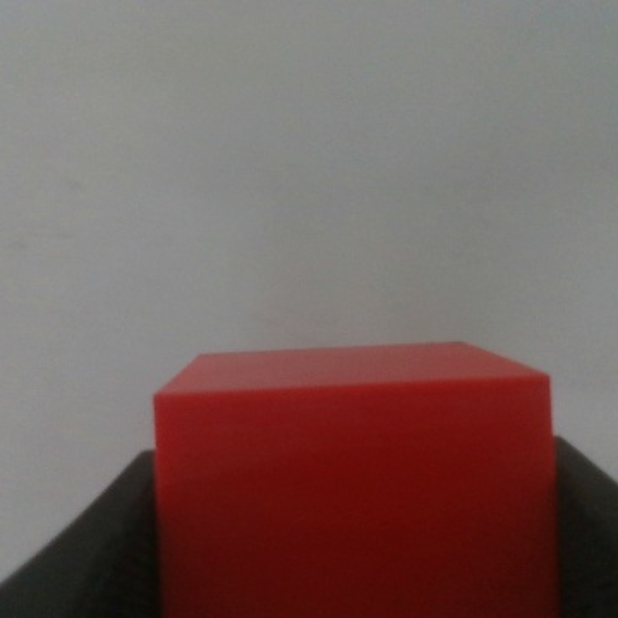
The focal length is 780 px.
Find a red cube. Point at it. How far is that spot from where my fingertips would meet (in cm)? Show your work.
Where the fingertips would meet: pixel (367, 499), depth ≈ 11.9 cm
Red cube: pixel (356, 464), depth ≈ 10.2 cm
Forward = object depth − fingertip depth = 10.2 − 11.9 = -1.7 cm
Right of the fingertips ≈ -0.2 cm
Down from the fingertips ≈ -0.9 cm
Distance = √(forward² + right² + down²) = √((-1.7)² + (-0.2)² + (-0.9)²) = 1.9 cm
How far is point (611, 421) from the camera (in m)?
0.20
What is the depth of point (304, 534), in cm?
10.2
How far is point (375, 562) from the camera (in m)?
0.10
